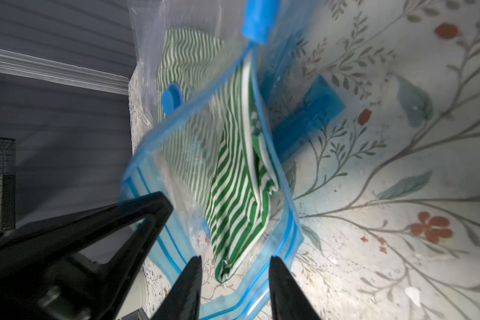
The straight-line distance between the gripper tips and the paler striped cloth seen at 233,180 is 9 centimetres.
